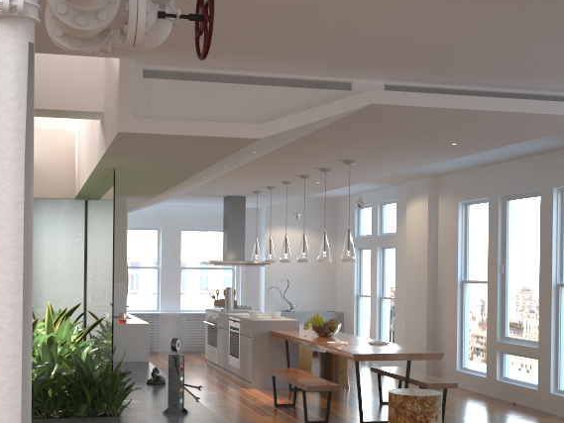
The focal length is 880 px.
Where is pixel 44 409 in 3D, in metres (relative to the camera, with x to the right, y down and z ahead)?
(-1.69, 1.40, 6.09)

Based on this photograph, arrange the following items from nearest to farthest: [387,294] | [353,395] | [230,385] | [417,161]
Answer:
[417,161], [353,395], [230,385], [387,294]

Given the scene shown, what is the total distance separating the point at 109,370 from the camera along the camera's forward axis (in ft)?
22.7

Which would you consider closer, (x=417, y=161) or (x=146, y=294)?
(x=417, y=161)

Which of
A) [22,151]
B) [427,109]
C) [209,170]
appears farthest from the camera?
[209,170]

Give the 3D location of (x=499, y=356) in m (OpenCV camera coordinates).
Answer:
(2.51, 1.68, 10.20)

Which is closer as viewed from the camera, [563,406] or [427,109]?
[427,109]

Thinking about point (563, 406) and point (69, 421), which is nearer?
point (69, 421)

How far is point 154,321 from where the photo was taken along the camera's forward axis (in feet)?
49.2

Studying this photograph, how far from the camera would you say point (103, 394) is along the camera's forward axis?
20.4ft

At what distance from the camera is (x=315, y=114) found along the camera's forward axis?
562 cm

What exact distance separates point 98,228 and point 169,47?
3.93m

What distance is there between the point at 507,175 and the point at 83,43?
7.99 metres

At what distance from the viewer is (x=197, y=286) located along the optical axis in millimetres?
15473

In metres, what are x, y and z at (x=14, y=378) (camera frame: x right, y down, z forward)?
(-0.71, 0.44, 2.26)

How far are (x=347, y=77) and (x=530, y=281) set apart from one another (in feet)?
15.8

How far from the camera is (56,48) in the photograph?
505 cm

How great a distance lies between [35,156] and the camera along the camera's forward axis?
408 inches

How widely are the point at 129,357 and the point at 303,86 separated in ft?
17.1

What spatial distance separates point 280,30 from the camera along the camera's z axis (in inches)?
184

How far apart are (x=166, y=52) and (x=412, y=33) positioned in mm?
1417

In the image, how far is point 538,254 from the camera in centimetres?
961

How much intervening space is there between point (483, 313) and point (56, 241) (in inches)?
205
